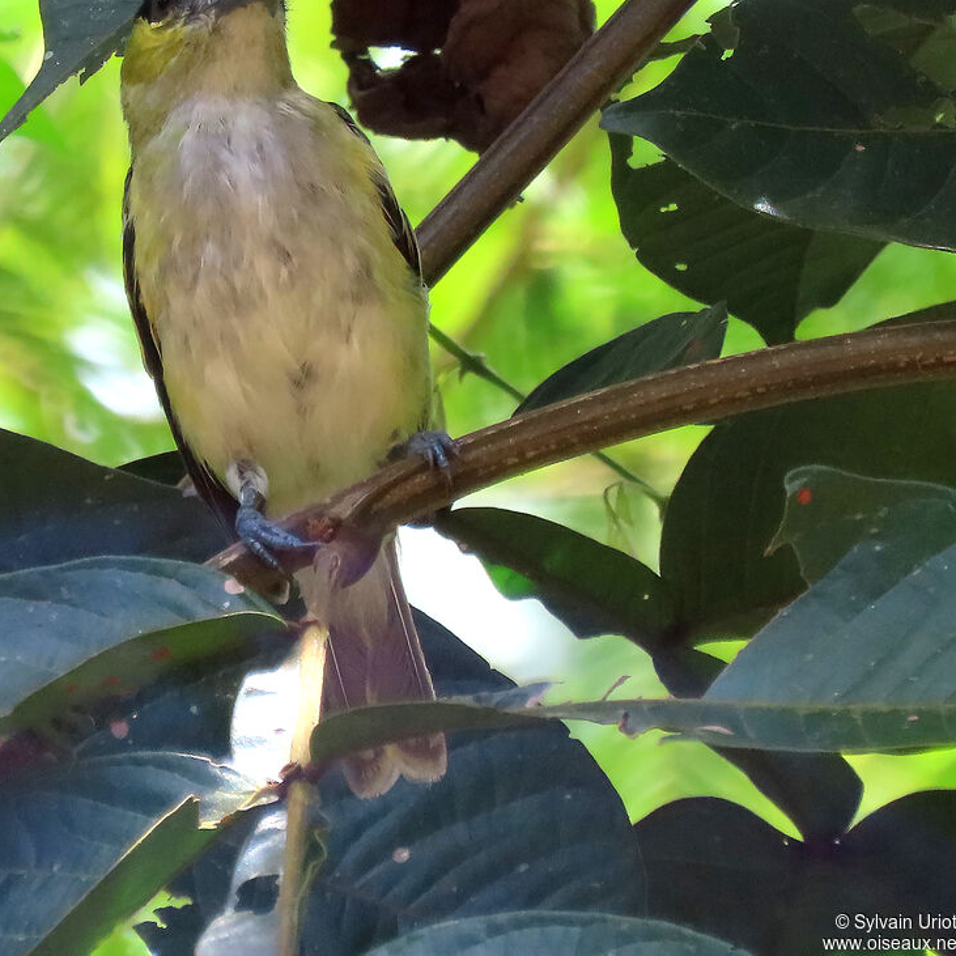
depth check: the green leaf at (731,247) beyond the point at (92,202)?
no
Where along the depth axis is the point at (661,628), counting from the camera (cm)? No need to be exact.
Looks like 38cm.
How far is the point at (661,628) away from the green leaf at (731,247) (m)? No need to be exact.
That's roughly 0.07m.
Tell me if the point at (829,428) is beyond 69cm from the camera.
no
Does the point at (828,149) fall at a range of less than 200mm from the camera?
no
